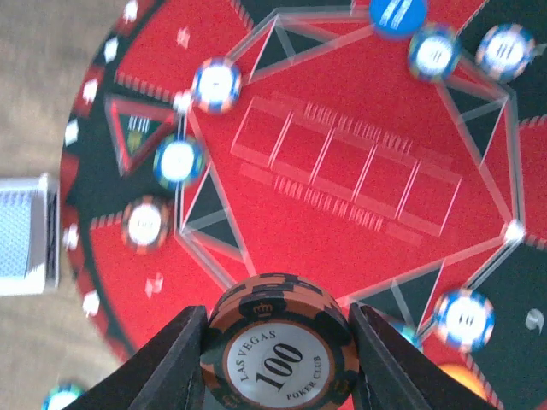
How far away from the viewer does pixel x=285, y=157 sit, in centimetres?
Looks like 28.0 cm.
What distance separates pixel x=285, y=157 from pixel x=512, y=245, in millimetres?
192 mm or so.
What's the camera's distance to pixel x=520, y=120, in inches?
Pixel x=520, y=120 sits about 10.5 in away.
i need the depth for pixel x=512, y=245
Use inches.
I'd say 10.2 in.
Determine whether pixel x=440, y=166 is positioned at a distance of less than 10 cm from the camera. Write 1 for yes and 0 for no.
0
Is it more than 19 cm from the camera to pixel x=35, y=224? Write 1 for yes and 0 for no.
1
